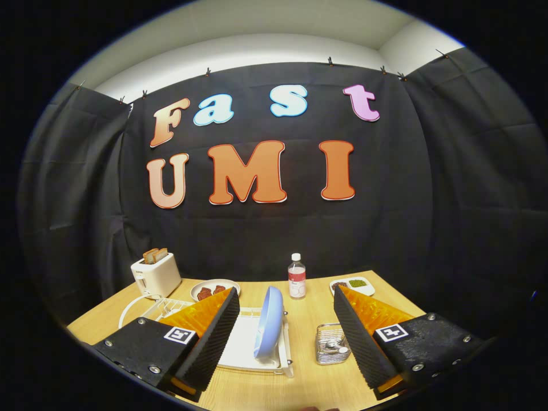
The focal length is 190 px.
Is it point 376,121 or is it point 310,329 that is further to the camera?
point 376,121

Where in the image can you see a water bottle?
(297, 277)

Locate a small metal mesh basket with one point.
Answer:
(331, 343)

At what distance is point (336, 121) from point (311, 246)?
66.7 centimetres

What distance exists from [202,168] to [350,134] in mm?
703

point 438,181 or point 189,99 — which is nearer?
point 438,181

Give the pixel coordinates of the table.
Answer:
[308, 387]

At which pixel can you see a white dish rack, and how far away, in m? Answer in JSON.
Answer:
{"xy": [245, 347], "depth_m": 0.322}

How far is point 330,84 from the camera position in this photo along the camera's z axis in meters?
0.740

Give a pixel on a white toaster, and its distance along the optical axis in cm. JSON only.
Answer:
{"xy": [157, 275], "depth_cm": 53.3}

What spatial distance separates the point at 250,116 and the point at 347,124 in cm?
45.0

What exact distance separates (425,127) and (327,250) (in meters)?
0.897

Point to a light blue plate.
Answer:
[269, 322]

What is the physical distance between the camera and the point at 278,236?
2.599 ft

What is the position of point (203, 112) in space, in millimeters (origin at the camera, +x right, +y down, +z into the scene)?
(-368, -552, 801)

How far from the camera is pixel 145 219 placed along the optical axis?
86.7 cm

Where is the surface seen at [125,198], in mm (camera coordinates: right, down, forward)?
(-876, -60, 839)

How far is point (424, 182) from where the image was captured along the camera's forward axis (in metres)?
0.678

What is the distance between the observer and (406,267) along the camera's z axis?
717mm

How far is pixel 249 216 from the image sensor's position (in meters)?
0.799

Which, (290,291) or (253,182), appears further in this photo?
(253,182)

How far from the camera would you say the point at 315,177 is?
2.528ft

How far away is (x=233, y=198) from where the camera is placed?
0.804 m
